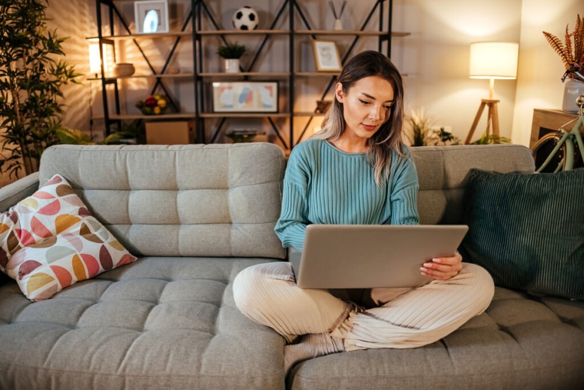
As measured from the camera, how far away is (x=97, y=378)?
4.04ft

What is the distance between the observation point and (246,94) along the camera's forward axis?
436cm

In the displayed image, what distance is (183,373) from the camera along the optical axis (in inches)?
48.1

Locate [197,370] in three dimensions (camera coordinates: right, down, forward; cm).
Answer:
(-24, 45, 123)

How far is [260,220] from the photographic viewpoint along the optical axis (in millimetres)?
1833

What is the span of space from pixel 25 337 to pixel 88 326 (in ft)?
0.52

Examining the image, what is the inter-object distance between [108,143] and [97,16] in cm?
110

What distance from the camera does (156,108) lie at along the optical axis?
4367 mm

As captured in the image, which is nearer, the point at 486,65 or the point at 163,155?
the point at 163,155

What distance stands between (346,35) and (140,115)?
80.0 inches

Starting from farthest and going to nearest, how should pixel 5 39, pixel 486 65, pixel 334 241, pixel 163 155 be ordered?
pixel 486 65, pixel 5 39, pixel 163 155, pixel 334 241

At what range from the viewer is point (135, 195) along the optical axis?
189 centimetres

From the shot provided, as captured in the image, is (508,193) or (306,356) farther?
(508,193)

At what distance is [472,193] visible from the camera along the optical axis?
1755mm

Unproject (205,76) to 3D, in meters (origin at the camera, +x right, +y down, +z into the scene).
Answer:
(-0.82, -1.12, 4.54)

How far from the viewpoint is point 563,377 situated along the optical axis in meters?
1.28

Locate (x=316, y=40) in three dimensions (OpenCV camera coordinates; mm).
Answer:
(220, -1405, 4367)

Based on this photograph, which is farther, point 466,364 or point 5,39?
point 5,39

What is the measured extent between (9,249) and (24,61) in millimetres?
2084

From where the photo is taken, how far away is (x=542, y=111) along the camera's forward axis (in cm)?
332

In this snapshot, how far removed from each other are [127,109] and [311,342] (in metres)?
3.94

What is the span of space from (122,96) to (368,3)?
2.51 meters

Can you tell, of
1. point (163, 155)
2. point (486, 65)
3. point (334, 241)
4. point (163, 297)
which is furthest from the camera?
point (486, 65)
